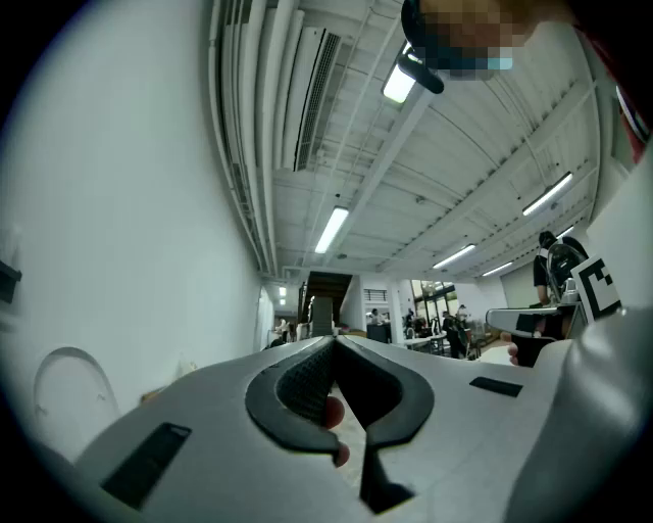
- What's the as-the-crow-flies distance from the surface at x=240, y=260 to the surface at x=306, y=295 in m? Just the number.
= 1.91
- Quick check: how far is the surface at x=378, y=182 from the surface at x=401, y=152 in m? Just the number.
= 0.41
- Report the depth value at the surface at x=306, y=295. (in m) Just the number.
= 3.67
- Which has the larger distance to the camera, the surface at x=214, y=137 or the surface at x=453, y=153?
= surface at x=453, y=153
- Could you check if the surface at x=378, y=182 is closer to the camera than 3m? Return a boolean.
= True
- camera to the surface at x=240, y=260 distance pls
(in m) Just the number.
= 2.16
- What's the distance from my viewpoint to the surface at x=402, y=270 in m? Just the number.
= 3.78
